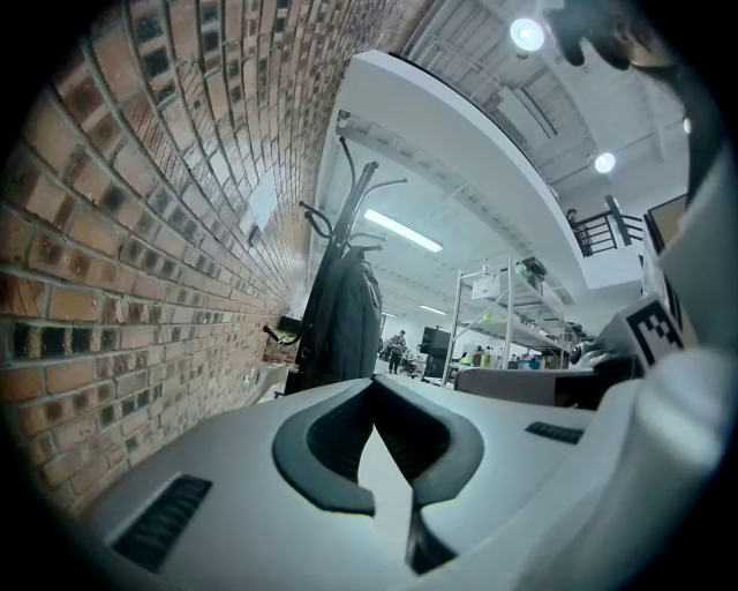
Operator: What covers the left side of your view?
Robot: It is a brick wall.
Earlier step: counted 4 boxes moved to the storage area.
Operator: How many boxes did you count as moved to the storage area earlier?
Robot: 4 boxes.
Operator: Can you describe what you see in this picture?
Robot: A fisheye view of a bright indoor workspace shows a brick wall on the left, a coat rack with a dark garment, metal shelving and a gripper in the foreground.
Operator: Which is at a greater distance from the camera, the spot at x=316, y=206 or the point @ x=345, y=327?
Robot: spot at x=316, y=206
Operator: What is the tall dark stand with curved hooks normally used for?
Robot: Hanging coats and other clothes.
